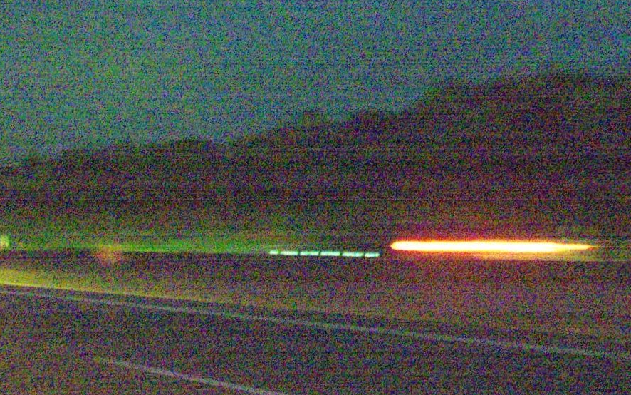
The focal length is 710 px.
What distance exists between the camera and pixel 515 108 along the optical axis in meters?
41.5

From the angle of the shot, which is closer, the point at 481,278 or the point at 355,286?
the point at 481,278

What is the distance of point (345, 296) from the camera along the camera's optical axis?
12.0 meters

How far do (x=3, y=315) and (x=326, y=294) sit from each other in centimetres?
583

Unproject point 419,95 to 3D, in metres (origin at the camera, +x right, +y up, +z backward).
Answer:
(6.40, 6.04, -43.98)

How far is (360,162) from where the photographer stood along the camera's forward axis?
4417cm

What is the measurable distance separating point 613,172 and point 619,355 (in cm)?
2697

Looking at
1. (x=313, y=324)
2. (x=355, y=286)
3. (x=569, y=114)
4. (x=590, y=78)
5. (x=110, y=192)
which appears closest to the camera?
(x=313, y=324)

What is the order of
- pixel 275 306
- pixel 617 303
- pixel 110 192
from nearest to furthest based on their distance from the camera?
1. pixel 617 303
2. pixel 275 306
3. pixel 110 192

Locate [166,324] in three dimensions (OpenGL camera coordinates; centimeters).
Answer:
(-237, -196, -1120)

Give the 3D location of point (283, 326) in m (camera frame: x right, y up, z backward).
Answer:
(-0.50, -1.92, -10.86)

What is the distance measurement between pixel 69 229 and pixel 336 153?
26901 mm

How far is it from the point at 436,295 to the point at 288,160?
37942 millimetres

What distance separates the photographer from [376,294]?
1162cm

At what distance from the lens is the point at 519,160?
3554cm

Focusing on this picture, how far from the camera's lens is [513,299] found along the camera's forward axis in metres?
10.0

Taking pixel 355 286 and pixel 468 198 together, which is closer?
pixel 355 286

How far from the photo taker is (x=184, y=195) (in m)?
54.1

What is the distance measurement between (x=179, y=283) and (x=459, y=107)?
31.9 meters

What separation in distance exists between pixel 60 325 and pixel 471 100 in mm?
35504

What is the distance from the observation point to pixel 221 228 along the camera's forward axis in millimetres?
48109

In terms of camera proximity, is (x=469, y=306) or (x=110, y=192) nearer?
(x=469, y=306)

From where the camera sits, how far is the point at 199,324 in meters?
11.0
